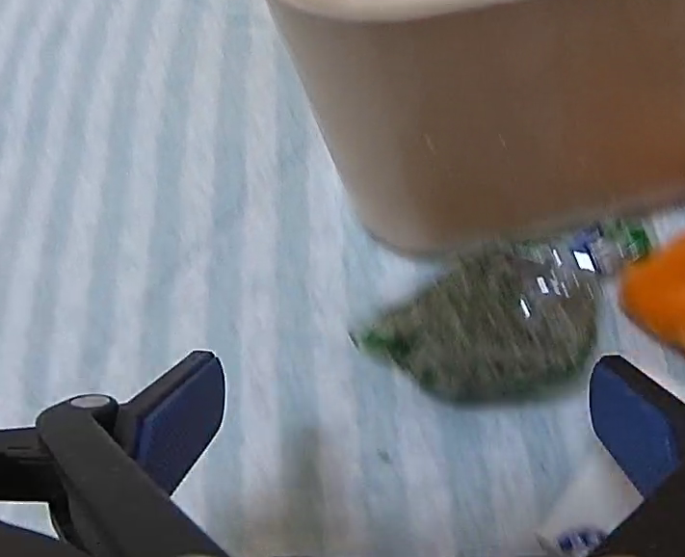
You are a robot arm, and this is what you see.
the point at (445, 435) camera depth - 21.2 centimeters
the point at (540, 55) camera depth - 15.8 centimeters
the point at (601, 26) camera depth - 15.1 centimeters
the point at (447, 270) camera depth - 21.7 centimeters
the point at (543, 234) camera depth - 23.1 centimeters
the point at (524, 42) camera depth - 15.4 centimeters
